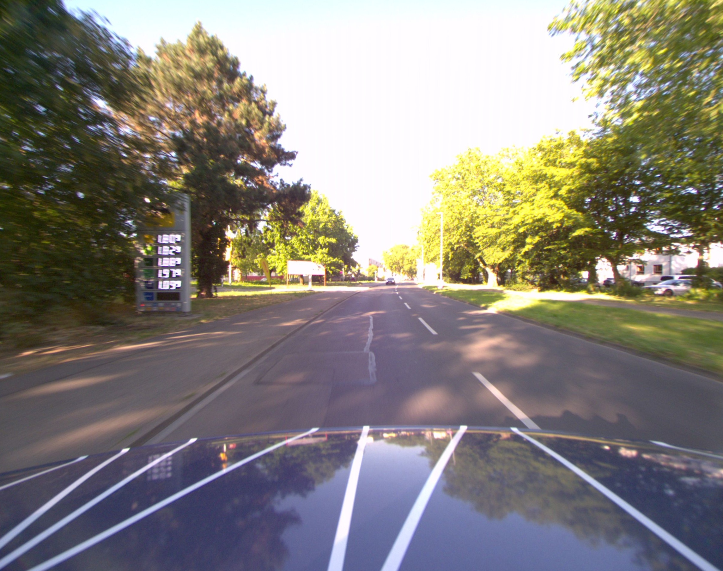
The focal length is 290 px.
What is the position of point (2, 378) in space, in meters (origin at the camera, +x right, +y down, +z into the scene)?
(-5.52, 1.43, 4.55)

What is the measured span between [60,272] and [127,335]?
2154 mm

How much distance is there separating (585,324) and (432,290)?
18.2 meters

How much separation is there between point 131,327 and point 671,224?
28844 mm

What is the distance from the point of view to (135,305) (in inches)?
474

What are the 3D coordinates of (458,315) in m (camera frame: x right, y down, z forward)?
(3.65, 1.13, 10.66)

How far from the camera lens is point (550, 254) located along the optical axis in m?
29.1

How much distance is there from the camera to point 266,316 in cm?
1142

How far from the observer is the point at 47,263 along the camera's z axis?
6.97 m

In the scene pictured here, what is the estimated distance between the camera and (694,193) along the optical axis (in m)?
16.6

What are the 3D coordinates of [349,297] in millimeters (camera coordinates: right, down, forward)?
(-872, 915, 21968)

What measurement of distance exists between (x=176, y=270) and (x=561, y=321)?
12.3 m

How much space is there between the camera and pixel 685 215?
678 inches

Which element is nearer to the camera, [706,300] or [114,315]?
[114,315]

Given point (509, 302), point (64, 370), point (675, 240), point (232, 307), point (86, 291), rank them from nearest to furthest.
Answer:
point (64, 370)
point (86, 291)
point (232, 307)
point (509, 302)
point (675, 240)

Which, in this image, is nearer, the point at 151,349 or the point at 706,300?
the point at 151,349

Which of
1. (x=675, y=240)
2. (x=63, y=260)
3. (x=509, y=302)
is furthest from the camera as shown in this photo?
(x=675, y=240)

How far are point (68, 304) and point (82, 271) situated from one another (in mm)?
1072

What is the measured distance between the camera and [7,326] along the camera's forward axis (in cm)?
604

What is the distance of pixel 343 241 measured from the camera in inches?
1832

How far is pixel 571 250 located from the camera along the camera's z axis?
25.3 metres

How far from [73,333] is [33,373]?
3.18m

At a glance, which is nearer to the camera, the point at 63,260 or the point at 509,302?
the point at 63,260
